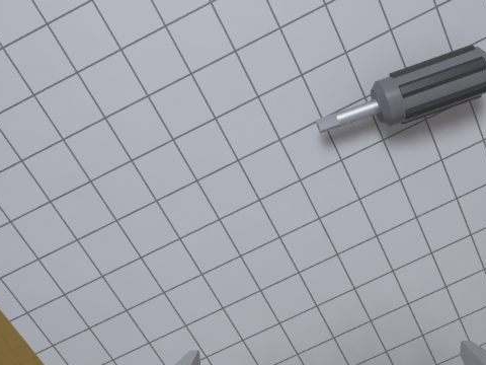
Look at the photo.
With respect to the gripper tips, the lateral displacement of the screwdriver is 4.9 centimetres right.
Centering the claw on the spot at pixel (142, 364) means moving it 10.1 centimetres left and 8.6 centimetres down.
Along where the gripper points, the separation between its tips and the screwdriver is 8.3 centimetres.
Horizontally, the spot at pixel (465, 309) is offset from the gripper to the right.
